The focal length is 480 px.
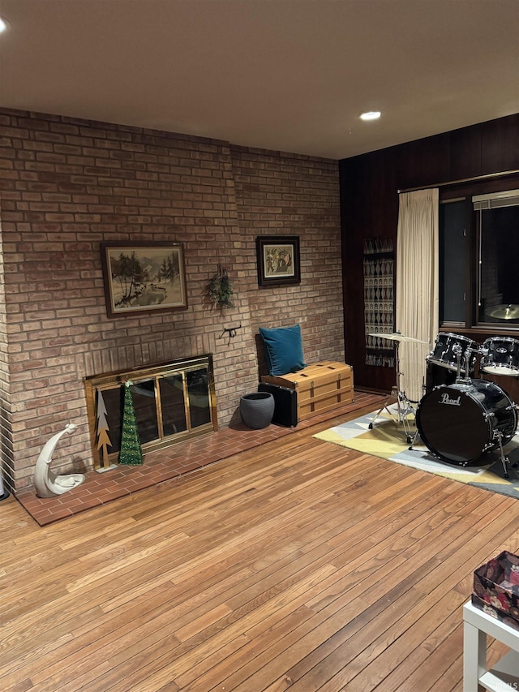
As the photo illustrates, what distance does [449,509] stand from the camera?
9.96ft

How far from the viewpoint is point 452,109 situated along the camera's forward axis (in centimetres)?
392

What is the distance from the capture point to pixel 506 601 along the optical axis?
1.42 m

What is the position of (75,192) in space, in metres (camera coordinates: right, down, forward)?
(-1.37, -1.14, 3.60)

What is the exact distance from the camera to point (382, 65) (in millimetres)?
2926

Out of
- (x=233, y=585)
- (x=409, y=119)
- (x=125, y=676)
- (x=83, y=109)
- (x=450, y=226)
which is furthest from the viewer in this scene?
(x=450, y=226)

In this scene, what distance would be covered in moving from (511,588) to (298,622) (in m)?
1.00

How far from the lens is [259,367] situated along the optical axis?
517cm

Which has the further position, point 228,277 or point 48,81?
point 228,277

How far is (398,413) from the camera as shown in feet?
14.4

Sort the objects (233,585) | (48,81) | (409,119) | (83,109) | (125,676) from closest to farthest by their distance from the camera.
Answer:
(125,676) < (233,585) < (48,81) < (83,109) < (409,119)

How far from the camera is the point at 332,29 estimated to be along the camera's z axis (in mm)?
2430

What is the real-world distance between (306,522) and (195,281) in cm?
235

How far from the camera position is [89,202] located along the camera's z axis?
368 centimetres

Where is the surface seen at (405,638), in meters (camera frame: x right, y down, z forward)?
(0.61, 1.21, 2.01)

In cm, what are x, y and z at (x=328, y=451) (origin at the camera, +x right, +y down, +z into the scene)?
(58, 89, 407)

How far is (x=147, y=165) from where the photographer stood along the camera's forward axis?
3.97 metres

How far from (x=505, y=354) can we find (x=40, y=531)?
11.6ft

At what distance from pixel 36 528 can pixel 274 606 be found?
1.70 meters

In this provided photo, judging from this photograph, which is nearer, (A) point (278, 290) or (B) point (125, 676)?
(B) point (125, 676)

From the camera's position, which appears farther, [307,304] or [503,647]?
[307,304]

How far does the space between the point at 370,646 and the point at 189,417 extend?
273 centimetres

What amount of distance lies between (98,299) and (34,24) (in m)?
1.93
